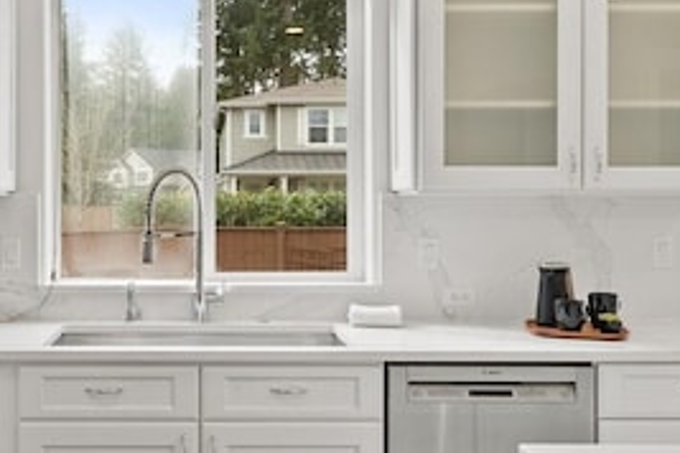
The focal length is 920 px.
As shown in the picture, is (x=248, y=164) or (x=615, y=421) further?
(x=248, y=164)

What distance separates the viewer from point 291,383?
8.51 feet

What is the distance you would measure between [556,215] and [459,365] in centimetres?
91

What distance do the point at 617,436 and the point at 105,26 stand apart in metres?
2.11

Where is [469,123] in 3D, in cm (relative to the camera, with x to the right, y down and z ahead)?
(39, -32, 299)

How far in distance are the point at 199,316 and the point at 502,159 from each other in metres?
1.10

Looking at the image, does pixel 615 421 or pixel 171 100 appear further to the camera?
pixel 171 100

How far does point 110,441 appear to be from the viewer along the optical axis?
8.18ft

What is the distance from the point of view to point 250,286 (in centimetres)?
321

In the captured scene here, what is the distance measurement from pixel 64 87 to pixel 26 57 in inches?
7.6

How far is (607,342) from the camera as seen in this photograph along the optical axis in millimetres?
2889

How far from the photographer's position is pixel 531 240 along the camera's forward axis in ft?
11.0

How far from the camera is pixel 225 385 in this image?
2554 millimetres

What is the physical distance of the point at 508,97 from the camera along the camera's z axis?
118 inches

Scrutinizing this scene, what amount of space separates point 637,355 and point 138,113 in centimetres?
179

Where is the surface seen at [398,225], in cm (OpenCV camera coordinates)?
(19, -1, 328)

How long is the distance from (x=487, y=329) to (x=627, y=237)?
677 millimetres

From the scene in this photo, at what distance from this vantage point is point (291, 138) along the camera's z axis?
132 inches

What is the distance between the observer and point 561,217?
11.1 ft

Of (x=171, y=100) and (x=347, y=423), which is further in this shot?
(x=171, y=100)

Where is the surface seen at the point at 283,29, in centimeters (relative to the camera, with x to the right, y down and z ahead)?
(-21, -71, 334)
